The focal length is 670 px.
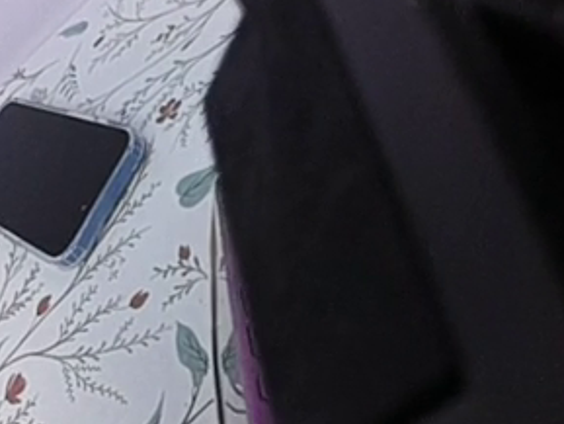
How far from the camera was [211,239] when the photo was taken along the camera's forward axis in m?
0.267

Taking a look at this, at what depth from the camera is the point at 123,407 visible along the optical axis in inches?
9.83

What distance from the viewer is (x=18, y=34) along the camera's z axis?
0.442 meters

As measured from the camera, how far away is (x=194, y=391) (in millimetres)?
238

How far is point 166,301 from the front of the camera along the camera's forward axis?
0.263 meters

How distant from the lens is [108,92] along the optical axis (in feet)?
1.159

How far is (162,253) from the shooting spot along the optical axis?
27.7 centimetres

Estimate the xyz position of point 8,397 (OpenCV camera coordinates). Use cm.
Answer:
(-12.9, 8.6, 28.6)

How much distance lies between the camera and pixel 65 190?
0.312 m

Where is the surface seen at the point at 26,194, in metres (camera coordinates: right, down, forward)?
(-0.133, -0.010, 0.330)

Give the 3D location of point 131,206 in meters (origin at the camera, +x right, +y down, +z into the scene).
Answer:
(-0.069, -0.003, 0.300)

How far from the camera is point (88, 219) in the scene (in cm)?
29.2

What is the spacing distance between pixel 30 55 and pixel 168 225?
0.244m
